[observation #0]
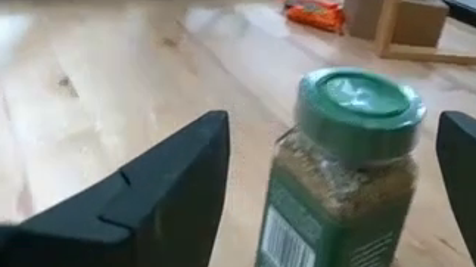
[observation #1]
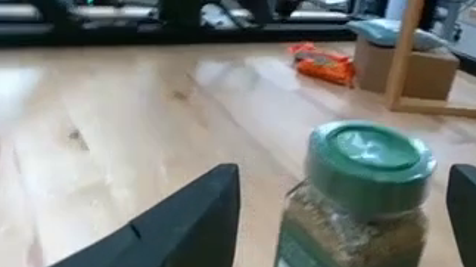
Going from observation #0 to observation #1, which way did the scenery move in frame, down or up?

Down

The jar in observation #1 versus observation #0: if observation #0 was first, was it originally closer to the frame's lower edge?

No

